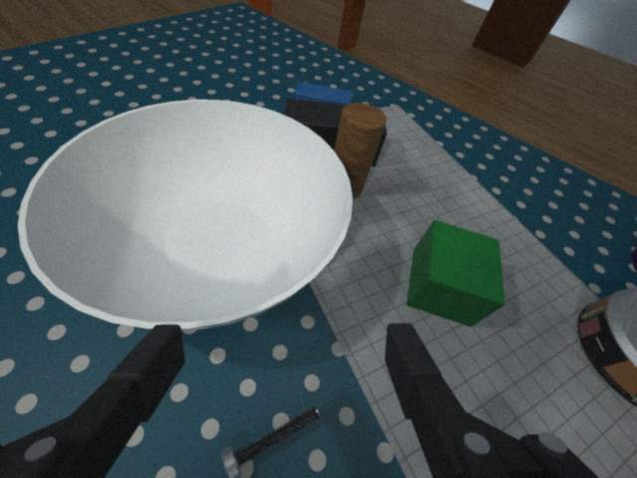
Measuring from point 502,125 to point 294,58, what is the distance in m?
2.01

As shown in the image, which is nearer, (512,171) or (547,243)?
(547,243)

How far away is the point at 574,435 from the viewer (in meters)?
0.19

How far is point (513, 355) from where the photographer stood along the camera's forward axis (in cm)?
22.0

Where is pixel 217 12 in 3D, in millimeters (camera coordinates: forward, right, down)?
(523, -178, -398)

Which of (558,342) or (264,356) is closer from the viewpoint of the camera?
(264,356)

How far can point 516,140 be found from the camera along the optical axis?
39.9 centimetres

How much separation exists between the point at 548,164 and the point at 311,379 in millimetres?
393

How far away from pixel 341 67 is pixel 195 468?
1.648 feet

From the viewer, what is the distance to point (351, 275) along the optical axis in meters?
0.24

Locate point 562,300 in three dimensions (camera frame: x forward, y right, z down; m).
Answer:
(0.255, 0.209, 0.052)

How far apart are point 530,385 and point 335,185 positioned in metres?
0.20

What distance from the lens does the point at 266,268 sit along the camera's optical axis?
228mm

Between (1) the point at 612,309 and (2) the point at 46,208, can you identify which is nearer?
(2) the point at 46,208

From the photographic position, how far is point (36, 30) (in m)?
1.91

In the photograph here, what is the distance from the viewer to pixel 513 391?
0.669 ft

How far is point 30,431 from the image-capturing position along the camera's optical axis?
15.9 centimetres
